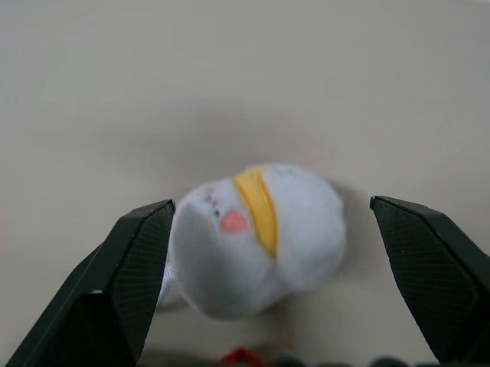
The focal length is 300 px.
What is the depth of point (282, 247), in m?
0.112
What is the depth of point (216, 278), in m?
0.110
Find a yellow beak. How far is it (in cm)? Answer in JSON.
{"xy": [250, 185], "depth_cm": 12.1}
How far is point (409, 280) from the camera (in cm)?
8.0
